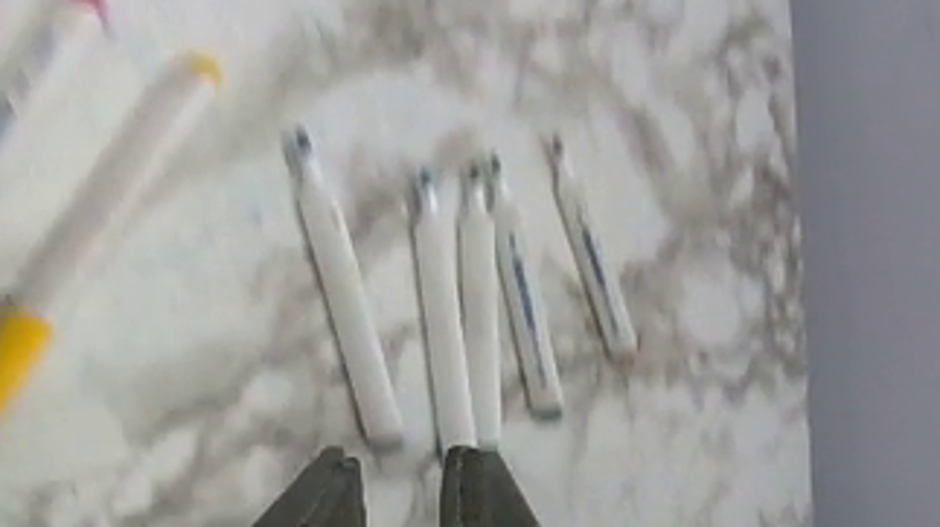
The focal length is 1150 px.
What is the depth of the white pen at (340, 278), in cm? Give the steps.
Real span ≈ 11.5 cm
Edge pixels: (297, 128), (389, 450)
Span in the image = √((389 − 297)² + (450 − 128)²) = 335 px
Distance from the camera = focal length × real span / span in the image = 1150 × 11.5 / 335 = 39.5 cm
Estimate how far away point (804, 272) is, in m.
0.77
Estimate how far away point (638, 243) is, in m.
0.55
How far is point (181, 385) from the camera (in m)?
0.33
